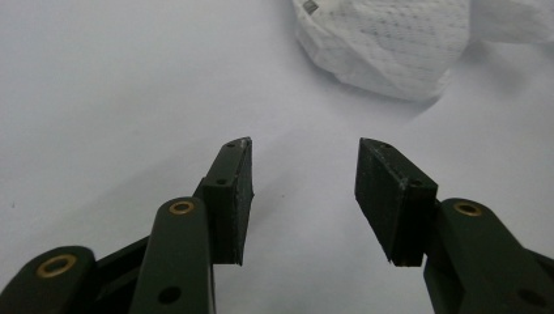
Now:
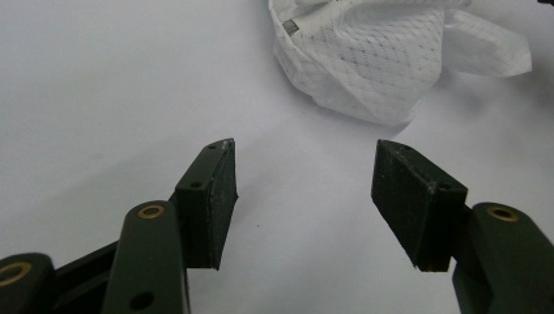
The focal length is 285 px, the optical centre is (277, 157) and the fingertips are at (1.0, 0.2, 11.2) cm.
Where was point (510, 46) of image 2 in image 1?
[550, 8]
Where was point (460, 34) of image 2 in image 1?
[491, 1]
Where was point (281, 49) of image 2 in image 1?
[302, 29]
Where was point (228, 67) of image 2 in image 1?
[252, 52]
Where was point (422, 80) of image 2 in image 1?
[449, 48]
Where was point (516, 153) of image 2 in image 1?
out of view
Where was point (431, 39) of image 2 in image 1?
[457, 6]
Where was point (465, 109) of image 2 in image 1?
[504, 83]
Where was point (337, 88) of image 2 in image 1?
[359, 62]
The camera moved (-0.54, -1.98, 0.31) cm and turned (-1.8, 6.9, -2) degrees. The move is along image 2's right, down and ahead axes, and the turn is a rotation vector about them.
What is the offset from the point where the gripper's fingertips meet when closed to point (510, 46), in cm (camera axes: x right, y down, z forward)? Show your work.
Same point in image 1: (550, 8)
Lens distortion: small
With the camera's turn undone = (550, 8) rotated by (1.8, -6.9, 2) degrees = (499, 20)
Parallax in y = 20 - 46 = -26 px
Pixels from centre = 20 - 157 = -137 px
Depth = (focal length * move down - pixels from centre * move ahead) / parallax = (285 * (-1.98) - (-137) * 0.31) / (-26) = (-564.3 - (-42.47)) / (-26) = -521.83 / (-26) = 20.1 cm
Right of the camera ≈ 16.6 cm
Down from the camera ≈ -7.9 cm
From the fingertips = (right, down, depth) - fingertips = (16.6, -7.9, 20.1) - (1.0, 0.2, 11.2) = (15.6, -8.1, 8.9) cm
Between the fingers? no
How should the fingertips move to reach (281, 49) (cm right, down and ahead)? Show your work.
Same point in image 1: (302, 29)
Lens distortion: small
With the camera's turn undone = (302, 29) rotated by (1.8, -6.9, 2) degrees = (272, 19)
Parallax in y = 19 - 49 = -30 px
Pixels from centre = 19 - 157 = -138 px
Depth = (focal length * move down - pixels from centre * move ahead) / parallax = (285 * (-1.98) - (-138) * 0.31) / (-30) = (-564.3 - (-42.78)) / (-30) = -521.52 / (-30) = 17.4 cm
Right of the camera = (x - centre x) * depth / focal length = (281 - 277) * 17.4 / 285 = 0.2 cm
Down from the camera = (y - centre y) * depth / focal length = (49 - 157) * 17.4 / 285 = -6.6 cm
From the fingertips = (right, down, depth) - fingertips = (0.2, -6.6, 17.4) - (1.0, 0.2, 11.2) = (-0.8, -6.8, 6.2) cm
Between the fingers? no
